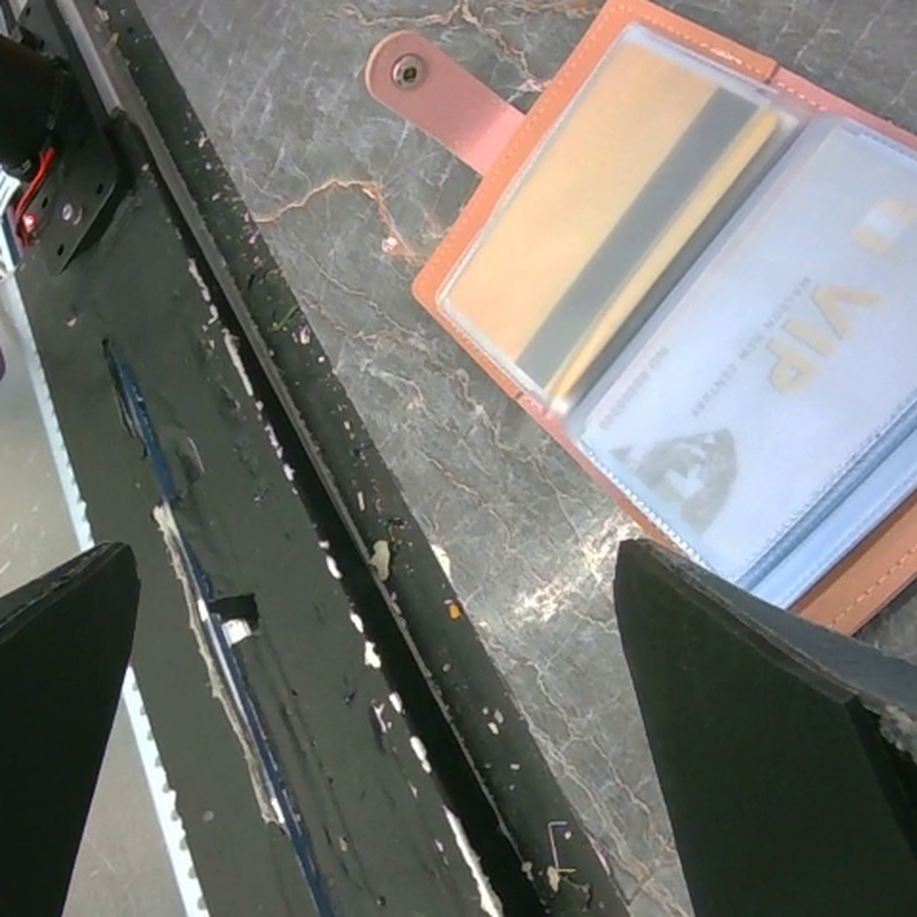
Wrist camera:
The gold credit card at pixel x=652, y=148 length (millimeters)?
88 mm.
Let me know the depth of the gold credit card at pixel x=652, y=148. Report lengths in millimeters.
212 mm.
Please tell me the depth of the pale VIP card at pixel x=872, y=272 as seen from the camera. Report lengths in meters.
0.173 m.
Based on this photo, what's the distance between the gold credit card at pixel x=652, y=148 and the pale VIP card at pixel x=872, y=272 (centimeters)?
6.6 cm.
